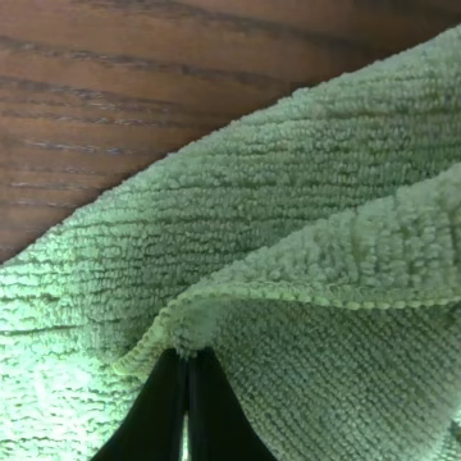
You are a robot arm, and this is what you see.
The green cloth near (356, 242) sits 50 millimetres from the gripper's fingertips.
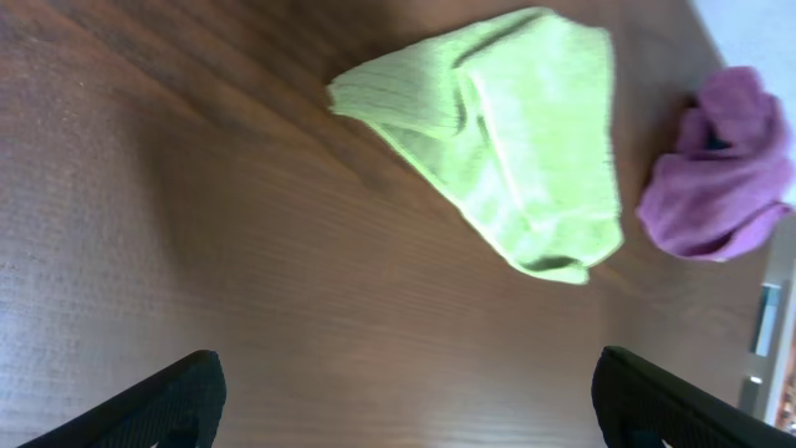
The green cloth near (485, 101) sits 197 millimetres from the gripper's fingertips.
